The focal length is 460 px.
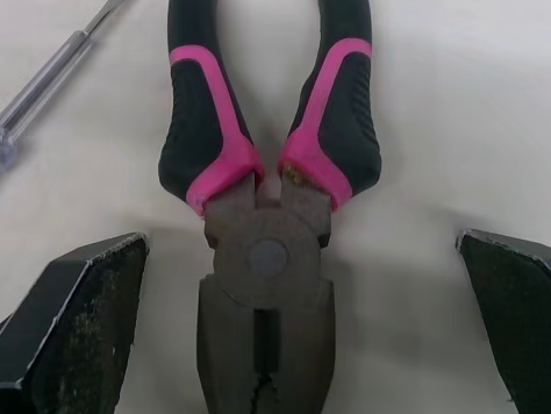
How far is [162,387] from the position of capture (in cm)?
8.7

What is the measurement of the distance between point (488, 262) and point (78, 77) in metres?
0.110

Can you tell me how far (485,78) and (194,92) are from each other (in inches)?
3.01

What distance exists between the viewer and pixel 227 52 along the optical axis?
12.5 cm

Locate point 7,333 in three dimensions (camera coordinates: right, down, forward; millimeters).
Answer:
(-36, 17, 59)

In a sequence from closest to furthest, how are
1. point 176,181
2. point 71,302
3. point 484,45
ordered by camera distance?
point 71,302
point 176,181
point 484,45

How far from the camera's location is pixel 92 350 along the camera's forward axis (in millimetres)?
69

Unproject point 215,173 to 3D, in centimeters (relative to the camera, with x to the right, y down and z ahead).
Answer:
(-1.2, -0.7, 9.3)

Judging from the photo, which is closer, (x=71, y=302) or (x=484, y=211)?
(x=71, y=302)

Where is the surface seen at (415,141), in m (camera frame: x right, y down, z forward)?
(0.034, -0.016, 0.114)

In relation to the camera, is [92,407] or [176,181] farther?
[176,181]

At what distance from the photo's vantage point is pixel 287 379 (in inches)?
2.96

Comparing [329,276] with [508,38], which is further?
[508,38]

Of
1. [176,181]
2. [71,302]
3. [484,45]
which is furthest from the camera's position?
[484,45]

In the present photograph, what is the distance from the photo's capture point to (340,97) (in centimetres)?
10.1

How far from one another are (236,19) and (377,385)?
0.101 m

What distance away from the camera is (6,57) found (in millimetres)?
125

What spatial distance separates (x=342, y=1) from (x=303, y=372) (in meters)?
0.089

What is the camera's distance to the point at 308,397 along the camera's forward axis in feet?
0.248

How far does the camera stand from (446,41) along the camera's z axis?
12.7 cm

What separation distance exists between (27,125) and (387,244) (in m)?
0.094

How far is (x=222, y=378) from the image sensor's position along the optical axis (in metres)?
0.075

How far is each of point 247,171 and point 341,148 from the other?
0.020 meters
